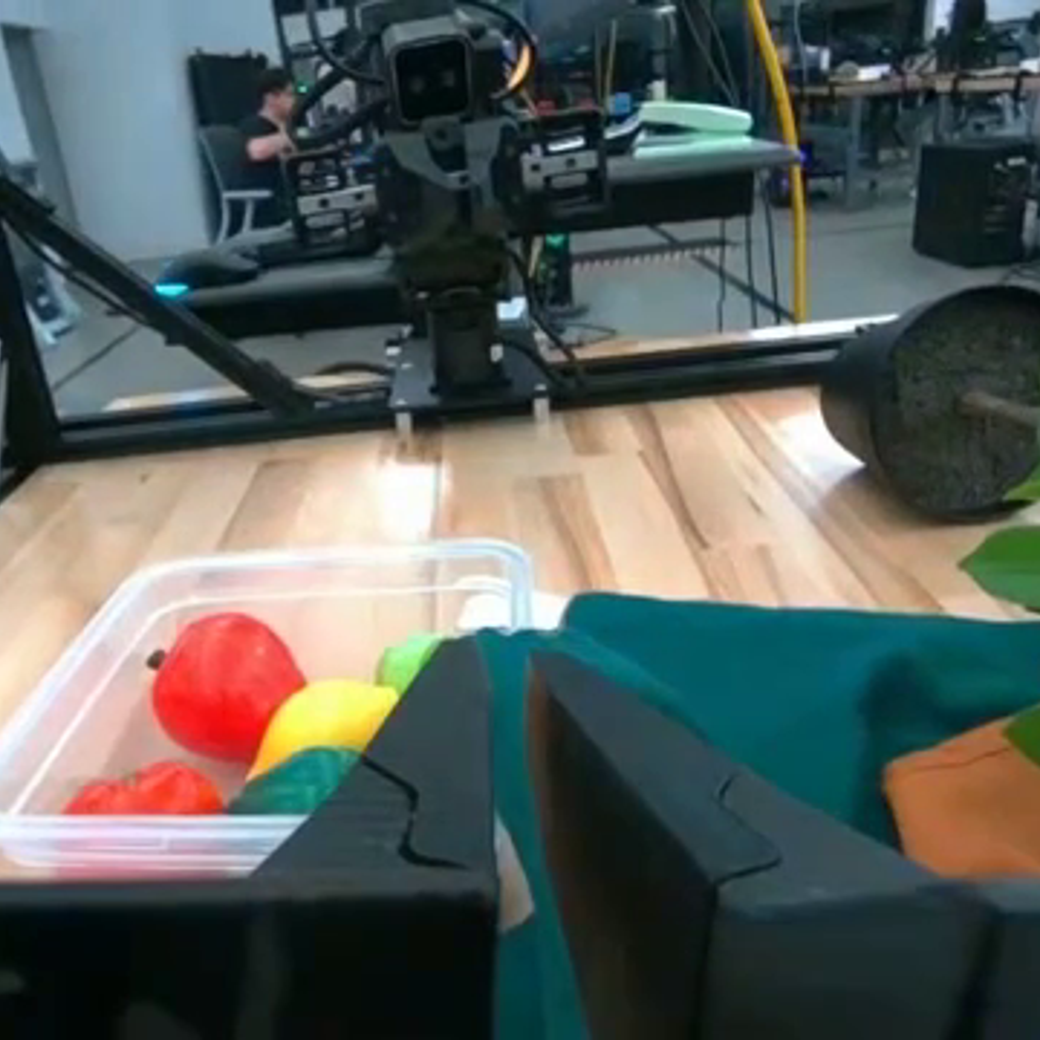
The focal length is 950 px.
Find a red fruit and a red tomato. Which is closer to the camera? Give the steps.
Red fruit: at (229, 677), depth ~ 35.4 cm
Red tomato: at (166, 790), depth ~ 29.9 cm
Compare the depths: 29.9 < 35.4
Closer: red tomato
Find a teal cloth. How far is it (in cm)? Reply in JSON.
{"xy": [821, 691], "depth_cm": 35.9}
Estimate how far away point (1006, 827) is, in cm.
27.1
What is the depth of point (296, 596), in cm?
40.0
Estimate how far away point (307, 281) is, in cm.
106.5
